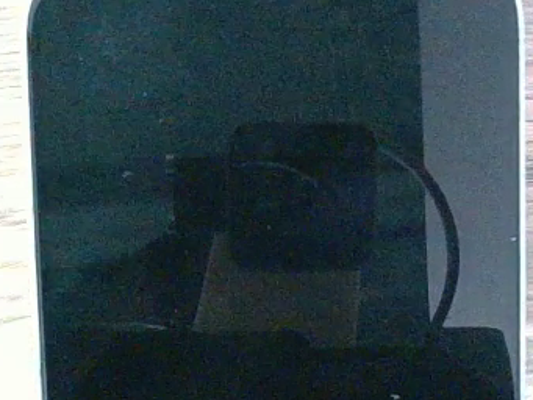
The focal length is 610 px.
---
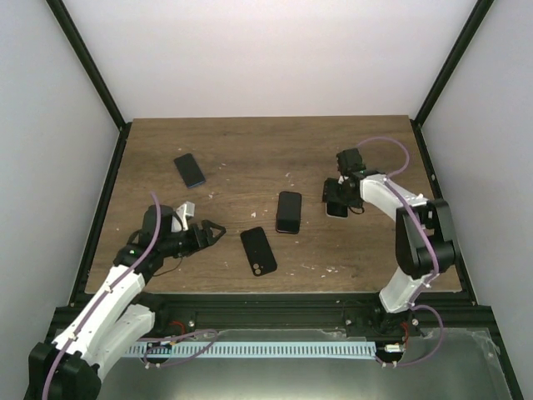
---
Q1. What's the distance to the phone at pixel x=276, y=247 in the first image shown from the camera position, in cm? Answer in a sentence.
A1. Measured from the camera, the phone at pixel x=276, y=247 in the first image shown is 8.8 cm away.

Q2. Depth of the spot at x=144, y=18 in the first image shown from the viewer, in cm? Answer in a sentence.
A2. The distance between the camera and the spot at x=144, y=18 in the first image shown comes out to 8.7 cm.

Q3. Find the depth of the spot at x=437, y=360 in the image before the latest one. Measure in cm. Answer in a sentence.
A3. The spot at x=437, y=360 in the image before the latest one has a depth from the camera of 8.7 cm.

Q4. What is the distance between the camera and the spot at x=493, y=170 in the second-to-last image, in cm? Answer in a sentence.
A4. From the lens, the spot at x=493, y=170 in the second-to-last image is about 8.6 cm away.

